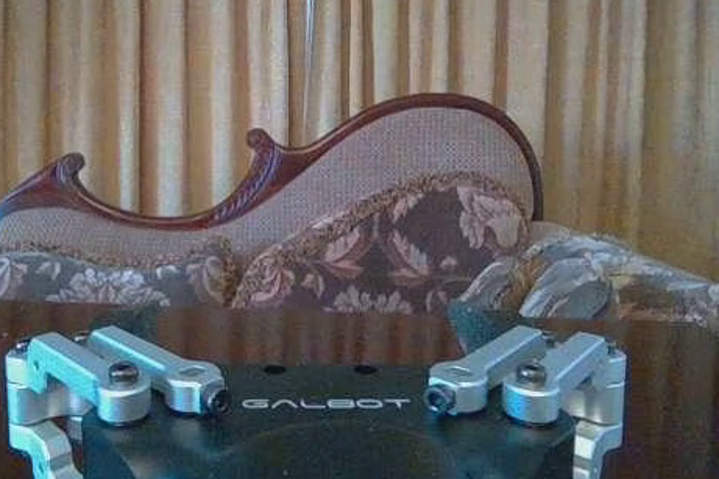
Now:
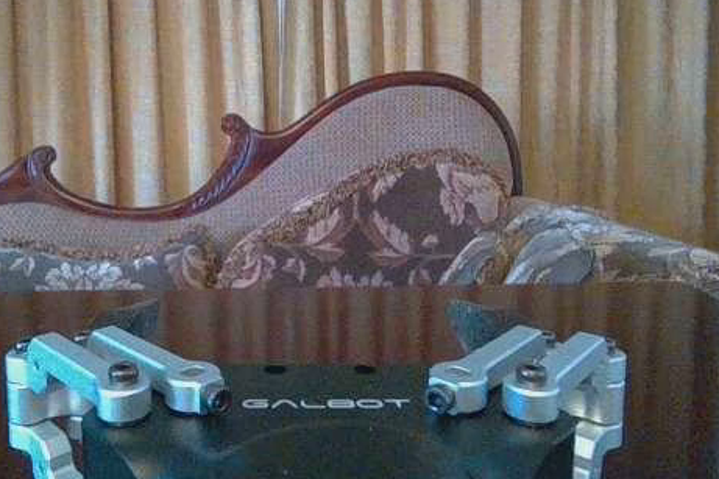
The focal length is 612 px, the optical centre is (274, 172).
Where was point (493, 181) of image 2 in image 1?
[514, 206]
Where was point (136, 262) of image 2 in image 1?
[158, 271]
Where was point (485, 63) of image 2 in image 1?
[510, 86]
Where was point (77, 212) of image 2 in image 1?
[102, 219]
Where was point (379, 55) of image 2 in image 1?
[405, 75]
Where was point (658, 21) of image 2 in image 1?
[688, 49]
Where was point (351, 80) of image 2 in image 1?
[376, 99]
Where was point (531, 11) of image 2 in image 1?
[558, 35]
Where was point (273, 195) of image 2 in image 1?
[295, 211]
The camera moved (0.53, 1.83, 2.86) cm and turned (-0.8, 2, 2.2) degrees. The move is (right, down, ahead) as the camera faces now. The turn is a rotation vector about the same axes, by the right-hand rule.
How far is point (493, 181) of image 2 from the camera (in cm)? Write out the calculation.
Same point in image 1: (514, 206)
Lens distortion: small
Without the rotation = (514, 206) rotated by (0.8, -2, -2.2) degrees = (490, 188)
Disparity in y = 188 − 181 = 7 px, too small to triangulate
Estimated depth ≈ 147.8 cm
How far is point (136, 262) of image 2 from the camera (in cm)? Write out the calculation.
Same point in image 1: (158, 271)
Lens distortion: small
Without the rotation = (158, 271) rotated by (0.8, -2, -2.2) degrees = (140, 268)
Disparity in y = 268 − 262 = 6 px, too small to triangulate
Estimated depth ≈ 153.4 cm
